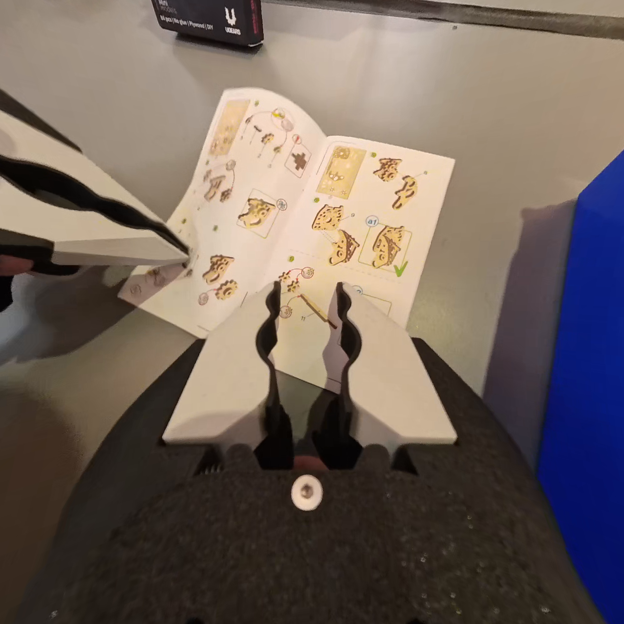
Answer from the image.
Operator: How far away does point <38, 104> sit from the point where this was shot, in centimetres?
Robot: Somewhere near 23.6 cm.
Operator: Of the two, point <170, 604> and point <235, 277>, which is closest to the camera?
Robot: Point <170, 604>, by the look of it.
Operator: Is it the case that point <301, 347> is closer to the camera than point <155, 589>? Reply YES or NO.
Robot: NO.
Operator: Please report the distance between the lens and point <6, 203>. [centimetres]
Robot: Around 10.3 cm.
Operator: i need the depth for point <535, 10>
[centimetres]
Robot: It's roughly 20.2 cm from the lens.
